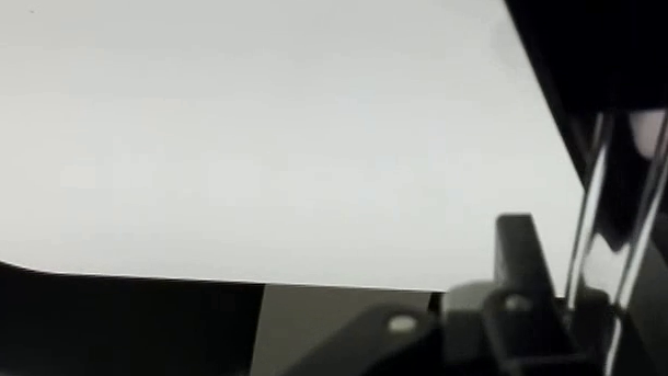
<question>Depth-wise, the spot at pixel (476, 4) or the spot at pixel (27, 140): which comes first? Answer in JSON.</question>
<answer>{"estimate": "spot at pixel (476, 4)"}</answer>
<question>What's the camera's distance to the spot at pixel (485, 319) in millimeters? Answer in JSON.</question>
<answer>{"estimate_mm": 123}</answer>
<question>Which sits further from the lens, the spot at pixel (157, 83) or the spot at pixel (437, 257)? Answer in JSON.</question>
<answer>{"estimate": "spot at pixel (437, 257)"}</answer>
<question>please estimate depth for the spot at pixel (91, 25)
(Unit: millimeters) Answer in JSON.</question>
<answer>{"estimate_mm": 371}</answer>
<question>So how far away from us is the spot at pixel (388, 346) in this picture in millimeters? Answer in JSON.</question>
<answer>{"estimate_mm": 114}</answer>
